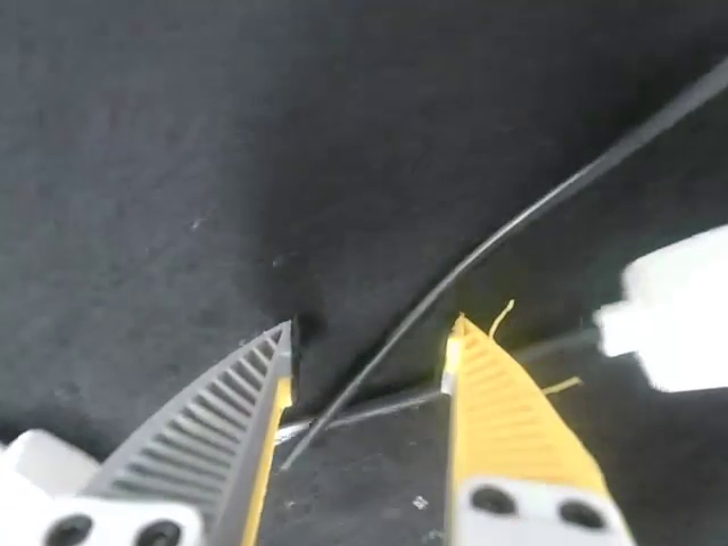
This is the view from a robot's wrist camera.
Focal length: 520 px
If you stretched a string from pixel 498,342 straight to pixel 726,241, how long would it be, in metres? about 0.050 m
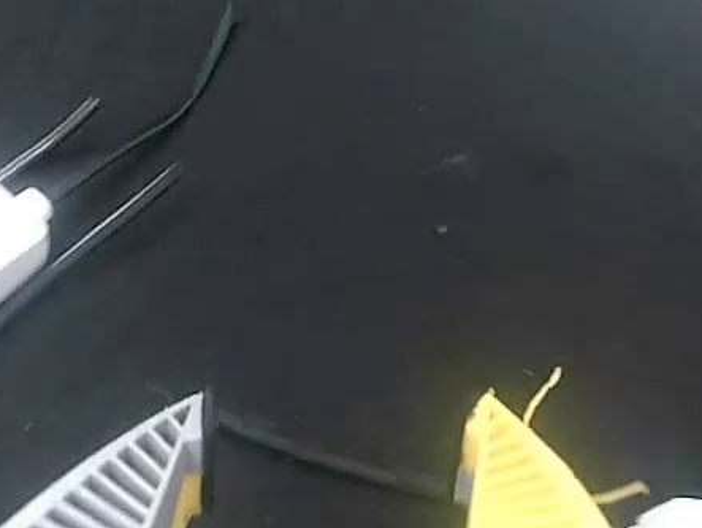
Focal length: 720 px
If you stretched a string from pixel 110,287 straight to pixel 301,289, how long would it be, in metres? about 0.063 m
